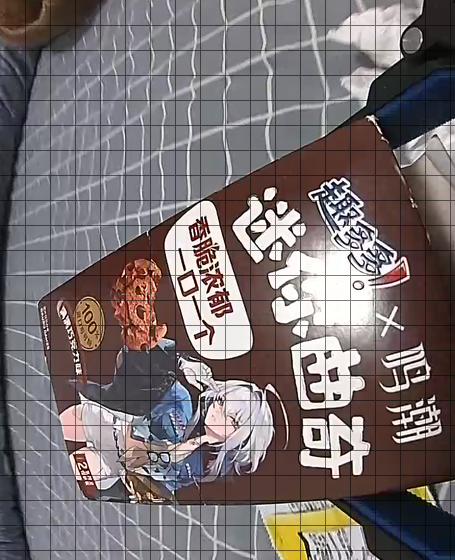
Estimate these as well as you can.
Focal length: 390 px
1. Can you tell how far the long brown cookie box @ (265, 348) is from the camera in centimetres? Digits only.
9.9
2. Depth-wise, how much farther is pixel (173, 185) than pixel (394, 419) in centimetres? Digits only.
21.9
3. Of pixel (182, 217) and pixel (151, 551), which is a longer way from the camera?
pixel (151, 551)
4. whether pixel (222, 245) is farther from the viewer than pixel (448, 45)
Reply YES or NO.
YES
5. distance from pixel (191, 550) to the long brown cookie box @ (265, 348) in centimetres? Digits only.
27.1
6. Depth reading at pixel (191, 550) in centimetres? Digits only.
26.9
